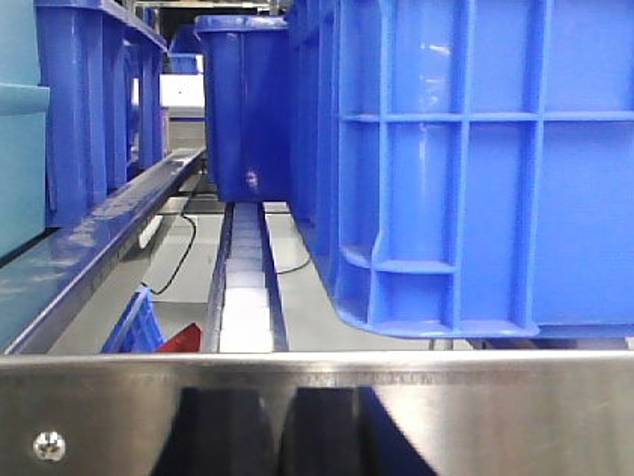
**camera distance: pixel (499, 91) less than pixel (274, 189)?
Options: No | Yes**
Yes

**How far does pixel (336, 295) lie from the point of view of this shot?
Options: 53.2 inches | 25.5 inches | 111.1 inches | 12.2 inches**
12.2 inches

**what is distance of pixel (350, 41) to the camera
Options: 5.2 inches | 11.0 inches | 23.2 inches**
11.0 inches

